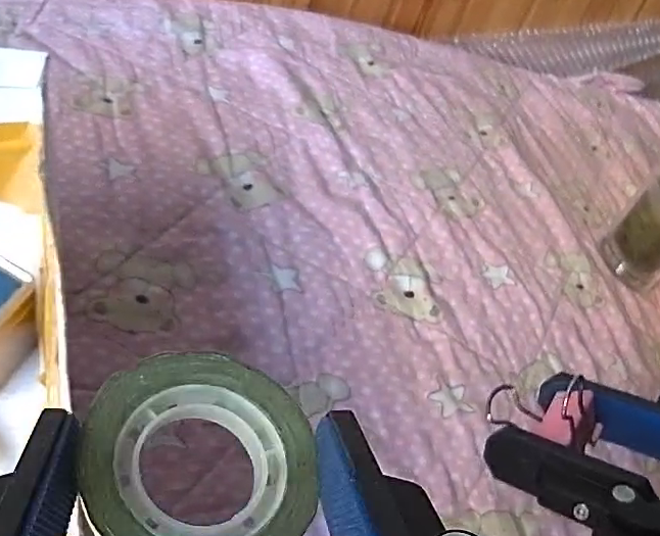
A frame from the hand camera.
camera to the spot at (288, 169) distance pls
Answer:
45.6 centimetres
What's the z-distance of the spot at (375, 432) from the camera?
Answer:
34.0 centimetres
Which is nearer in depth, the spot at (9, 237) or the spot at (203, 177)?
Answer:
the spot at (9, 237)
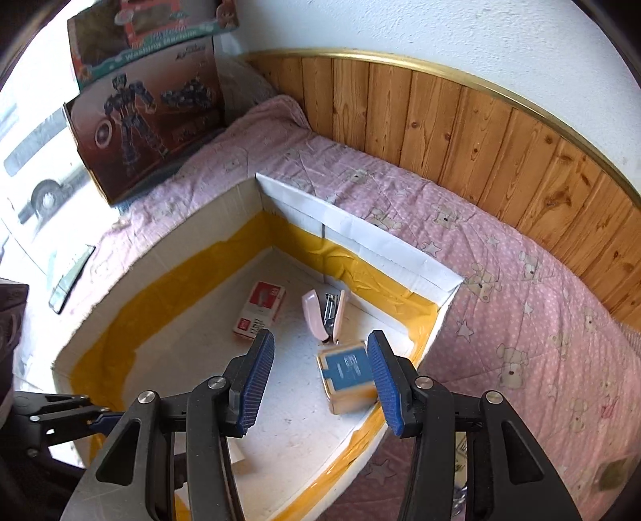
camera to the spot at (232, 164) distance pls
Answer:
48.1 centimetres
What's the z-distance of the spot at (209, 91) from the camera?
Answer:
52.3 centimetres
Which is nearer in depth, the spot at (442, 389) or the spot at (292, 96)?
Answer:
the spot at (442, 389)
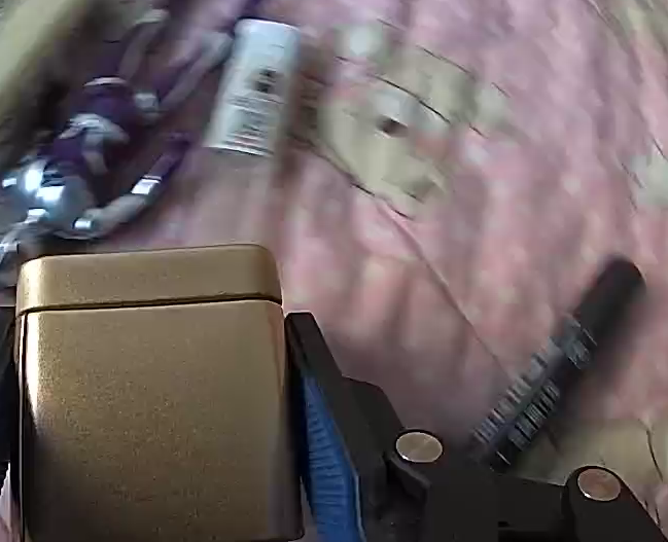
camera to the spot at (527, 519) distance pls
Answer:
8.0 centimetres
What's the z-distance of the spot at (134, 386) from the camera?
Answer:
9.6 centimetres
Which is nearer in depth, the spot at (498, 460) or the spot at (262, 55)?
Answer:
the spot at (498, 460)
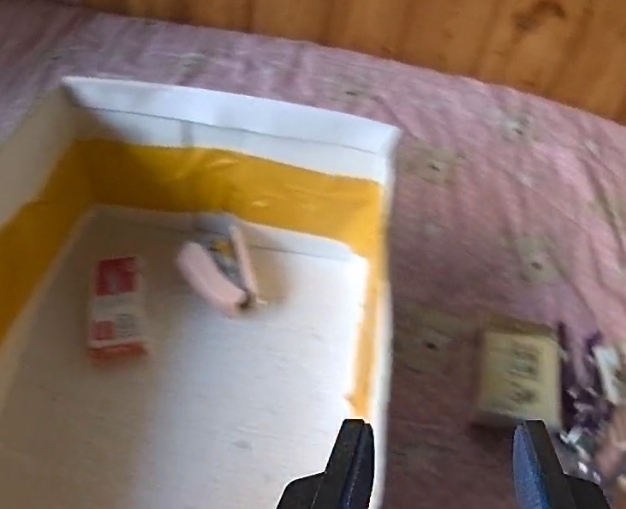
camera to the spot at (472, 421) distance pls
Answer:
30.7 centimetres
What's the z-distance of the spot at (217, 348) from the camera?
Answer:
32.8 centimetres
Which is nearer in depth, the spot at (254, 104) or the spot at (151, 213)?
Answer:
the spot at (254, 104)
